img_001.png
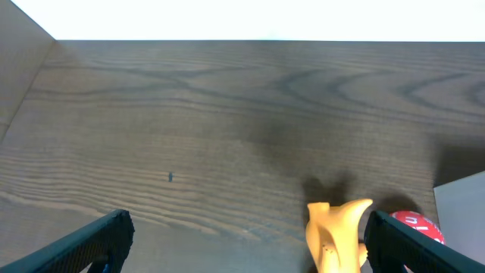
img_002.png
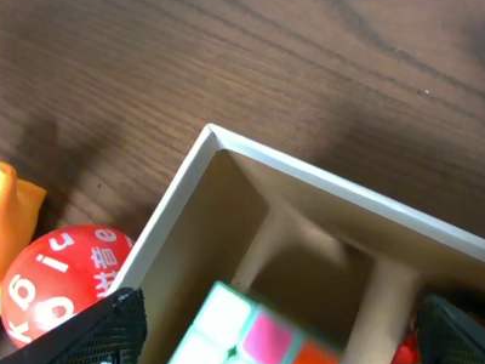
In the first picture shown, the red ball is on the right.
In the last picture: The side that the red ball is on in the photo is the left.
